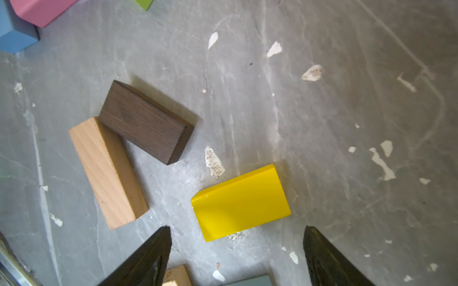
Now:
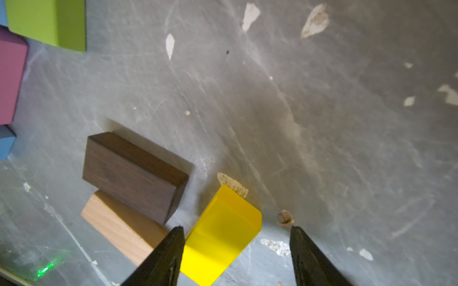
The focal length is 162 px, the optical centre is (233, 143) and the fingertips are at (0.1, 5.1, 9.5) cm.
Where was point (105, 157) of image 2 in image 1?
[126, 98]
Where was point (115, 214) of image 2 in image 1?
[104, 143]
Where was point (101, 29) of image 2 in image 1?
[167, 3]
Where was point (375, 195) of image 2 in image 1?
[314, 209]
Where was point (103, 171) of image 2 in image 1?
[121, 112]
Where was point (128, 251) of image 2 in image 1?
[96, 181]
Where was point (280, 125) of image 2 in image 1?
[267, 130]
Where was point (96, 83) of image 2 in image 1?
[141, 35]
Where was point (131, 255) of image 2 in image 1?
[97, 186]
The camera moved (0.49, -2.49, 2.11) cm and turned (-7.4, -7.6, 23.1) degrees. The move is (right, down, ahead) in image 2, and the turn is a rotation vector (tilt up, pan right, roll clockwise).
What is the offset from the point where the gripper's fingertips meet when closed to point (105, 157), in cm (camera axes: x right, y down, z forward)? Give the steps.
In image 1: (126, 98)
Lens distortion: small, but non-square pixels can throw off triangulation
Depth ≈ 9.2 cm
Right of the camera = (x - centre x) · depth / focal length = (105 - 233) · 9.2 / 162 = -7.3 cm
Down from the camera = (y - centre y) · depth / focal length = (157 - 143) · 9.2 / 162 = 0.8 cm
Offset = (right, down, depth) - fingertips = (-7.3, 0.8, 9.2) - (0.1, 5.1, 9.5) = (-7.4, -4.3, -0.3) cm
If I closed now, would that point be between the fingertips? no
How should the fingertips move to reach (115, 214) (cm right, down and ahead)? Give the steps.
In image 1: (104, 143)
Lens distortion: small, but non-square pixels can throw off triangulation
Depth ≈ 10.3 cm
Right of the camera ≈ -7.6 cm
Down from the camera ≈ 4.2 cm
Offset = (right, down, depth) - fingertips = (-7.6, 4.2, 10.3) - (0.1, 5.1, 9.5) = (-7.7, -0.9, 0.8) cm
If I closed now, would that point be between the fingertips? no
